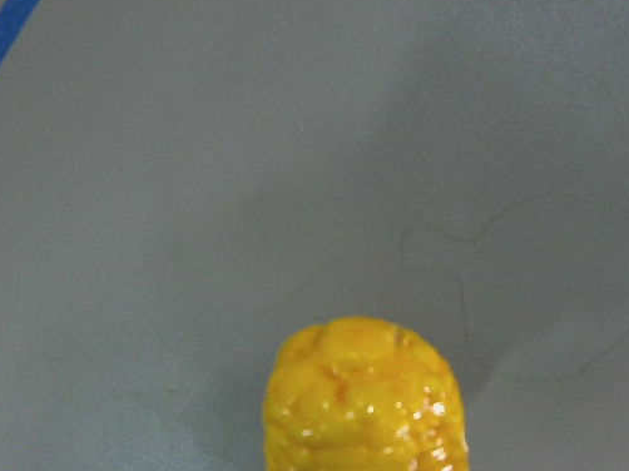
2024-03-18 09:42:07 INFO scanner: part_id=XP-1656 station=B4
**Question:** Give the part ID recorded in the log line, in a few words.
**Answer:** XP-1656

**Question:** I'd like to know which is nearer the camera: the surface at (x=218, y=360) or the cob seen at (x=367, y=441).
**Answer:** cob seen at (x=367, y=441)

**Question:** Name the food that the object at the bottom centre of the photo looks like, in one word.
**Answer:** Corn

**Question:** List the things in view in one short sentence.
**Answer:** There is a shiny yellow corn-like object, a grey surface with a faint outline on it, and a blue strip in the corner.

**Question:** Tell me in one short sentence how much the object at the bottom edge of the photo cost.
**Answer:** I can't tell what it cost from the photo.

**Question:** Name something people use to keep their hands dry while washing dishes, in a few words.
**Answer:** Rubber gloves

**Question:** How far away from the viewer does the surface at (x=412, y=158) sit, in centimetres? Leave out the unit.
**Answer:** 19.4

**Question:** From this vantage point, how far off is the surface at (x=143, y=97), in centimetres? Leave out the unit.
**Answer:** 20.0

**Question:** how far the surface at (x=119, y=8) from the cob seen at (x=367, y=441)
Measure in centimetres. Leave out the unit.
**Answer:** 16.1

